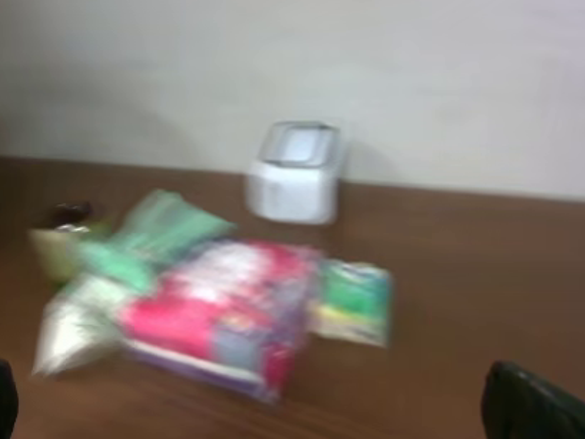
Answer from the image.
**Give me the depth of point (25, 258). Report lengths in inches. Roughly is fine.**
Approx. 21 inches

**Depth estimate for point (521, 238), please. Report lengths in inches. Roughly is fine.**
Approx. 20 inches

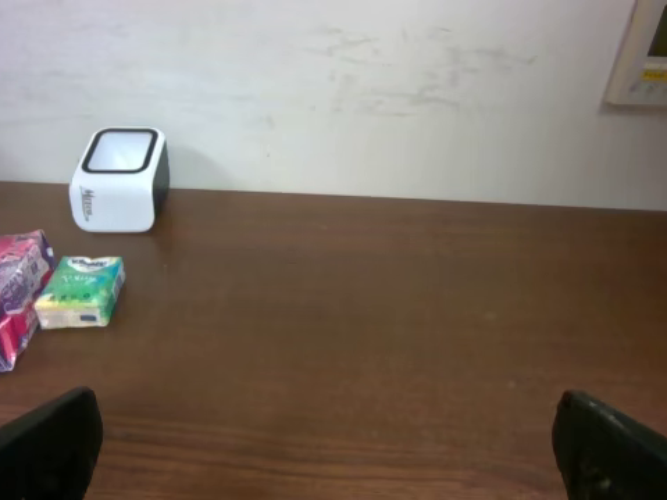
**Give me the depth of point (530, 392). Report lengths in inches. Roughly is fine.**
Approx. 13 inches

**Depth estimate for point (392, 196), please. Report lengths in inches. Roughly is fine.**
Approx. 25 inches

